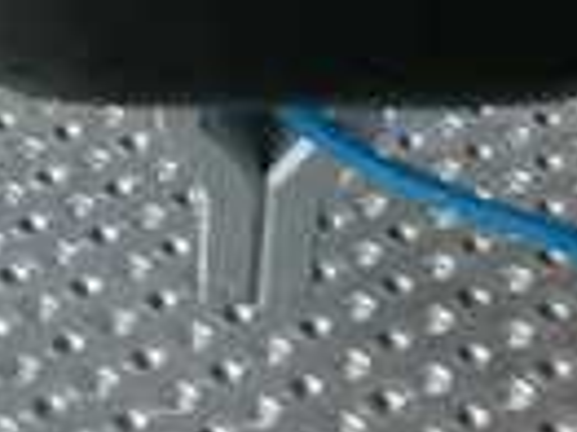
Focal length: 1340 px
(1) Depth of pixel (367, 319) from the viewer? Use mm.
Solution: 349 mm
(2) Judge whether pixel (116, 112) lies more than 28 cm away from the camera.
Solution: yep
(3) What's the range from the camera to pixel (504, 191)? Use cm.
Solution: 39.1 cm
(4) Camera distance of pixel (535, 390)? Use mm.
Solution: 339 mm
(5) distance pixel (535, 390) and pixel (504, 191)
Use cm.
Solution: 7.2 cm
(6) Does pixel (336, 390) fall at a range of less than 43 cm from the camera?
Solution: yep
